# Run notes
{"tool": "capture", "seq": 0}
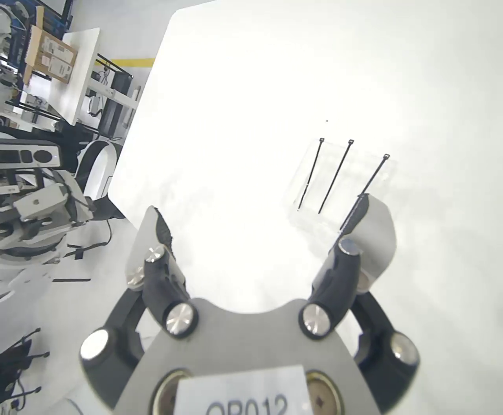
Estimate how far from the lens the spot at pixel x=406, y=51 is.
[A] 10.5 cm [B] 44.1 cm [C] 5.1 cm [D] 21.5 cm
[D] 21.5 cm
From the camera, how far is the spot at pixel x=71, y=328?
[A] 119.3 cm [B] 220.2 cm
[B] 220.2 cm
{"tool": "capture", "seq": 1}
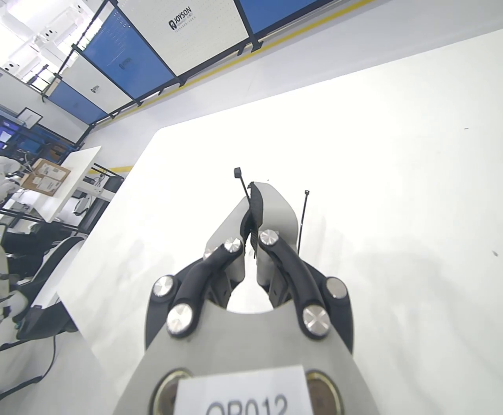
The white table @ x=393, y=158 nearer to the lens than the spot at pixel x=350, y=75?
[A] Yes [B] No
[A] Yes
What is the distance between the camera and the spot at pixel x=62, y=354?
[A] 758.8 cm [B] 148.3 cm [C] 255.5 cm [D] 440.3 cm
[B] 148.3 cm
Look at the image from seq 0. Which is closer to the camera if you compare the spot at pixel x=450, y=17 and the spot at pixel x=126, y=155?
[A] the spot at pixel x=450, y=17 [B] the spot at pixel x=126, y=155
[A] the spot at pixel x=450, y=17
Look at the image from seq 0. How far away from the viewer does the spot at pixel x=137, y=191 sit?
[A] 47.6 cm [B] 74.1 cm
[A] 47.6 cm
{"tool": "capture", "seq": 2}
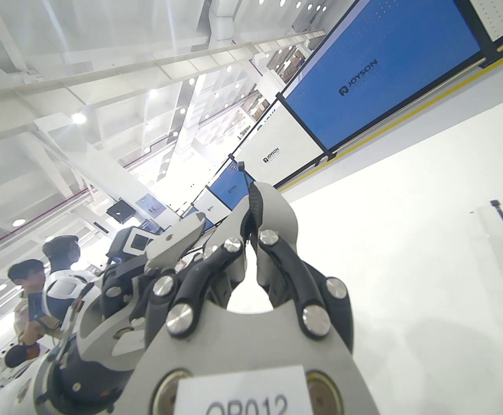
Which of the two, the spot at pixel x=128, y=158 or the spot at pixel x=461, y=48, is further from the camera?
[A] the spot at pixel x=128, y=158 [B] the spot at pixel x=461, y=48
[A] the spot at pixel x=128, y=158
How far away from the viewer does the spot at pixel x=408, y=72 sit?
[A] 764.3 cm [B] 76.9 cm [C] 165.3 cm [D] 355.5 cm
[C] 165.3 cm
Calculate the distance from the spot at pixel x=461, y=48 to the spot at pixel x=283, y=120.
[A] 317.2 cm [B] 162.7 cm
[B] 162.7 cm
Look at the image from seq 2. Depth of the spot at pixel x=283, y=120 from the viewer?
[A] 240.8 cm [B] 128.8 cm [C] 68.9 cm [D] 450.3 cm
[A] 240.8 cm
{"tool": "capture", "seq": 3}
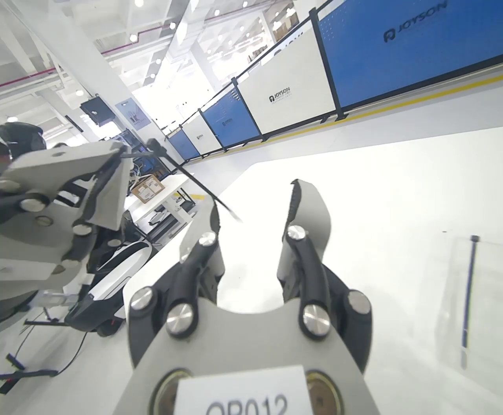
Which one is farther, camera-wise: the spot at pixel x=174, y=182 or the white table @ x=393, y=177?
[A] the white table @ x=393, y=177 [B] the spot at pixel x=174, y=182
[B] the spot at pixel x=174, y=182
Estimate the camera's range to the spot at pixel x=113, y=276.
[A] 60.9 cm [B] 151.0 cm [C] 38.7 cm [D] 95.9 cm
[B] 151.0 cm
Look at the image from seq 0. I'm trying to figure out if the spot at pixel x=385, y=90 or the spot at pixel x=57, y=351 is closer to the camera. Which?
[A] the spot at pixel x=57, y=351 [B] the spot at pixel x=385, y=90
[B] the spot at pixel x=385, y=90
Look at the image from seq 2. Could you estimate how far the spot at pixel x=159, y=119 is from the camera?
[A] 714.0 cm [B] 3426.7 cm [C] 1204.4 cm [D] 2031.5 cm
[A] 714.0 cm
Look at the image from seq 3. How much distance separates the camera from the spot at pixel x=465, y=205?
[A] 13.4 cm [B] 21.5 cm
[B] 21.5 cm
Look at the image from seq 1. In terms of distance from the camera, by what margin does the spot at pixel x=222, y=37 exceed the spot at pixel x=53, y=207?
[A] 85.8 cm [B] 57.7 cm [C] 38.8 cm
[A] 85.8 cm
